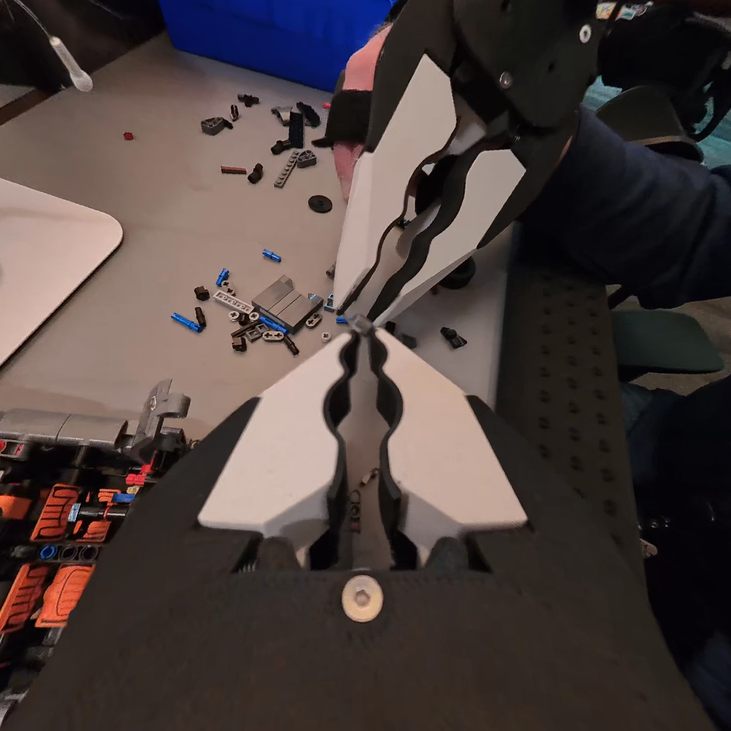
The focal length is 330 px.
- How far is the desk near (148, 236) from me, looking through this camera?
[1] 19.3 inches
[2] 11.1 inches
- 2
- What's the distance to the point at (588, 372) from the camera position?
[1] 5.7 inches
[2] 10.5 inches
- 2
- Distance of the pale rounded plate near (32, 249) from camera < 20 inches?
[1] Yes
[2] No
- 1
- farther from camera: the point at (163, 229) than the point at (368, 616)?
[1] Yes
[2] No
- 1
- Which of the two, the point at (609, 502) or the point at (97, 133), is further from the camera?
[1] the point at (609, 502)
[2] the point at (97, 133)
- 2
- Which is at less depth: the point at (341, 48) or the point at (500, 22)?
[1] the point at (341, 48)
[2] the point at (500, 22)
- 2
- How far does the pale rounded plate near (32, 249) sit from the desk near (148, 236)?
[1] 3.0 inches
[2] 5.9 inches
- 1
